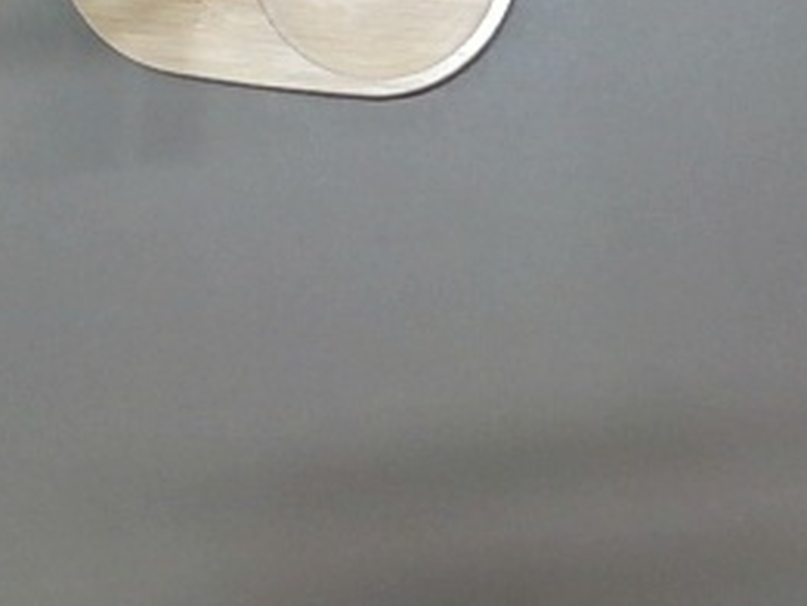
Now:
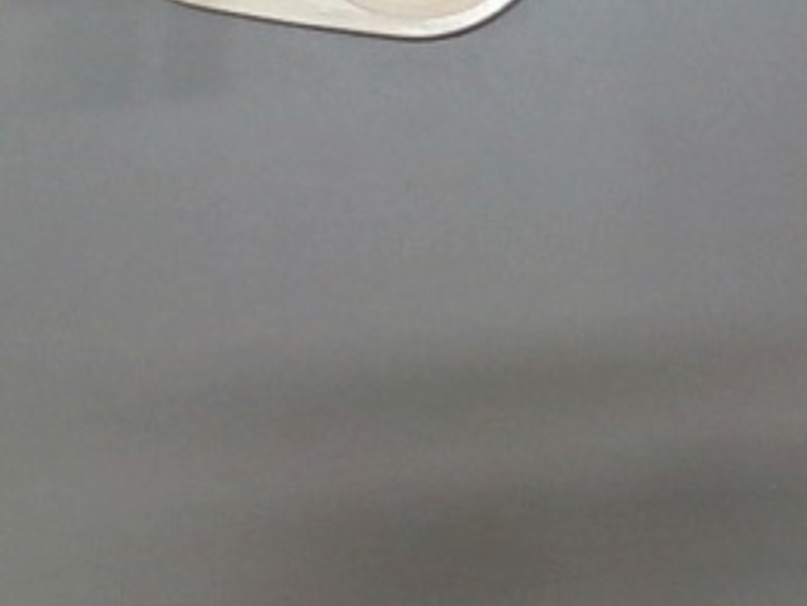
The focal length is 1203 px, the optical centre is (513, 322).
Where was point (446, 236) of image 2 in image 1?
[416, 284]
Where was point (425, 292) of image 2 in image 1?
[397, 338]
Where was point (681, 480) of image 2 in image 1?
[651, 514]
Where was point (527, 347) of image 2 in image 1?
[497, 389]
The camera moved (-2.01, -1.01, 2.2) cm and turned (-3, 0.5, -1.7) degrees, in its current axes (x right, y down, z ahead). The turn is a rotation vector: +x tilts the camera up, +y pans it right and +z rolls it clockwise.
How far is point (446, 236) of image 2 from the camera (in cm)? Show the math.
Match in image 1: (416, 284)
Lens distortion: small
With the camera's turn undone = (416, 284) rotated by (3, -0.5, 1.7) degrees = (407, 218)
Disparity in x = 407 − 446 = -39 px
Pixels from centre = 407 − 513 = -106 px
Depth = (focal length × move right − pixels from centre × move ahead) / disparity = (1203 × (-2.01) − (-106) × 2.2) / (-39) = (-2418.03 − (-233.2)) / (-39) = -2184.83 / (-39) = 56.0 cm
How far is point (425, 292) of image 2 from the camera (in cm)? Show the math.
Match in image 1: (397, 338)
Lens distortion: small
With the camera's turn undone = (397, 338) rotated by (3, -0.5, 1.7) degrees = (387, 271)
Disparity in x = 387 − 425 = -38 px
Pixels from centre = 387 − 513 = -126 px
Depth = (focal length × move right − pixels from centre × move ahead) / disparity = (1203 × (-2.01) − (-126) × 2.2) / (-38) = (-2418.03 − (-277.2)) / (-38) = -2140.83 / (-38) = 56.3 cm
